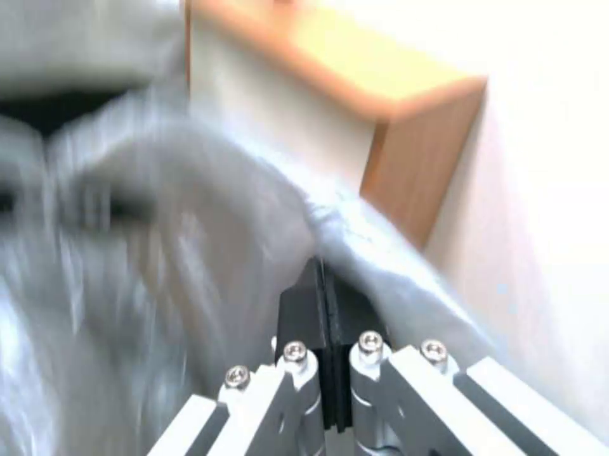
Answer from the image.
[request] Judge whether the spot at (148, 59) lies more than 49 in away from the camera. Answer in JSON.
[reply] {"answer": false}
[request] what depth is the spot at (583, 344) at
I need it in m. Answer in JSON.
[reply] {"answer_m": 0.503}
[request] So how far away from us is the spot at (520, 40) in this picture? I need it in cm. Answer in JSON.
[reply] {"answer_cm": 46.6}
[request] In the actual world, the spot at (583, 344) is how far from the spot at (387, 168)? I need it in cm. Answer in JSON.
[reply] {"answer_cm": 45.0}
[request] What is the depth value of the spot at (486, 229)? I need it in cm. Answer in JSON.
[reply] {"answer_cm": 56.9}
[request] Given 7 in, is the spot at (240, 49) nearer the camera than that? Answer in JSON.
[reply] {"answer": false}
